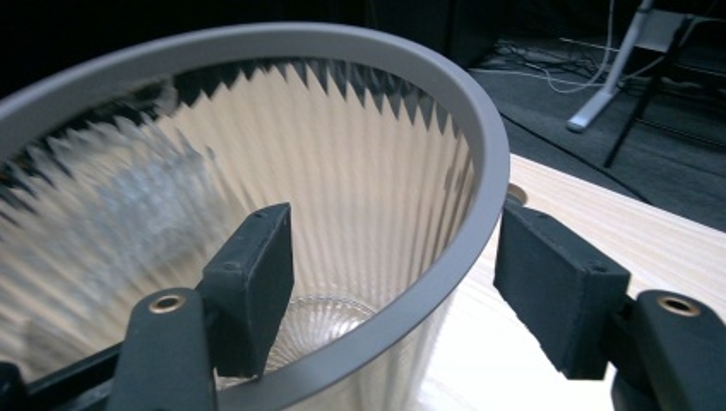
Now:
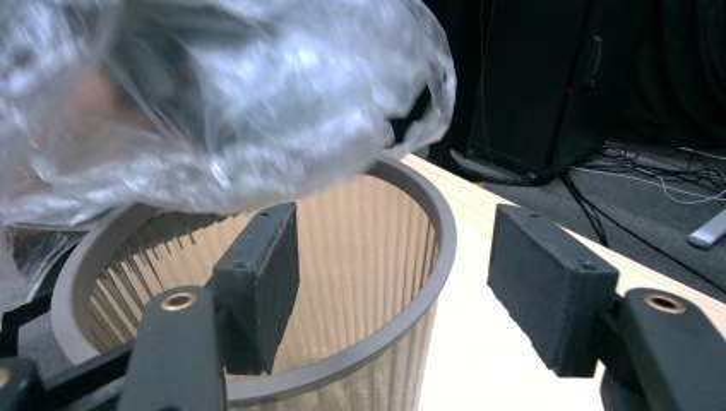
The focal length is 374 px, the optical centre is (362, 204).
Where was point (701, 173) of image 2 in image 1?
[579, 63]
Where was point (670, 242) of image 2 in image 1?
[553, 130]
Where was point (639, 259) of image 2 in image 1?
[528, 150]
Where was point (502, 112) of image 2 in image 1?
[394, 16]
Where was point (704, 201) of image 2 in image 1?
[581, 88]
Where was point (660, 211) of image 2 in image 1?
[545, 103]
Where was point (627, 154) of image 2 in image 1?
[518, 51]
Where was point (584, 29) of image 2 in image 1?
out of view
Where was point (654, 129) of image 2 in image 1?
[540, 22]
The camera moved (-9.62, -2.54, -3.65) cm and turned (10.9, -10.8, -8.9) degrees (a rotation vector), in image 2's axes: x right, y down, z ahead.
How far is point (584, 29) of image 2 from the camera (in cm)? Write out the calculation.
In image 1: out of view, so can't triangulate
Depth ≈ 141.9 cm
